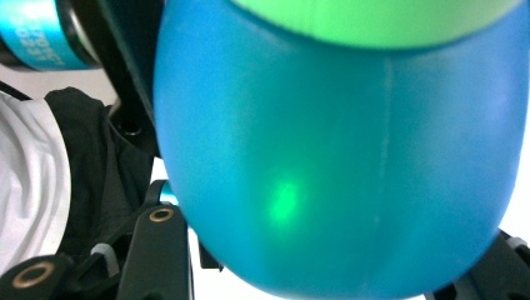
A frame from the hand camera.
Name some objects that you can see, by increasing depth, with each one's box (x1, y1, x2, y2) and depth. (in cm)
1. white cloth: [0, 91, 71, 275], 28.6 cm
2. black cloth: [45, 88, 152, 261], 33.7 cm

